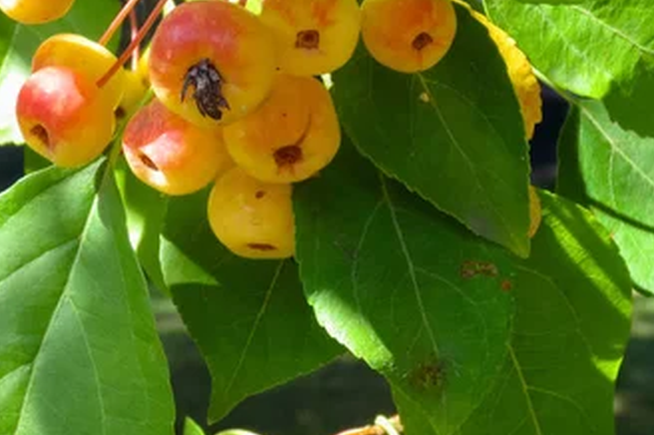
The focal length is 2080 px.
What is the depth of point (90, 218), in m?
0.398
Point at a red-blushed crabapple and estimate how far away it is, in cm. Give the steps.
Location: (212, 62)
Endpoints: (148, 62), (276, 62)
Size in the image = 276 − 148 = 128 px
Physical size ≈ 2.1 cm
Depth = focal length × physical size ÷ size in the image = 2080 × 2.1 ÷ 128 = 34.1 cm
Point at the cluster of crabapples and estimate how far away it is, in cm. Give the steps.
Location: (214, 84)
Endpoints: (26, 80), (433, 64)
Size in the image = √((433 − 26)² + (80 − 64)²) = 407 px
Physical size ≈ 7.1 cm
Depth = focal length × physical size ÷ size in the image = 2080 × 7.1 ÷ 407 = 36.3 cm
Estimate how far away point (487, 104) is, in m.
0.375
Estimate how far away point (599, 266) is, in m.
0.397
